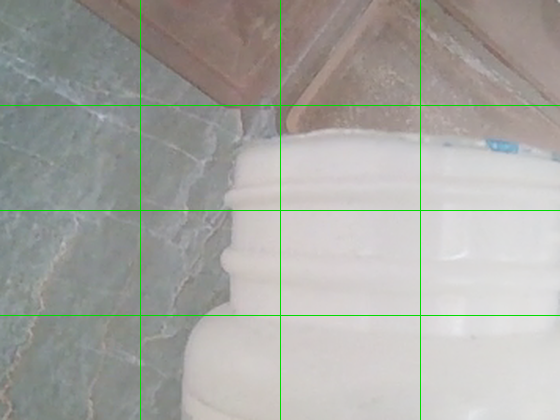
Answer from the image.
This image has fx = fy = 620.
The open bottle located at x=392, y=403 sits 0.052 meters from the camera.
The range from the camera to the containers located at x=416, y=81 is 0.086 meters.
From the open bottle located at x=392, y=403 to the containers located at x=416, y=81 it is 0.049 meters.
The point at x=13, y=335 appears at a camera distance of 0.115 meters.
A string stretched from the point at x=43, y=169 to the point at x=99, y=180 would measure 0.009 meters.
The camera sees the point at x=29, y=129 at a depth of 0.110 meters.
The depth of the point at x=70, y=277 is 0.113 meters.
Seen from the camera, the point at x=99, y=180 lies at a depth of 0.111 meters.
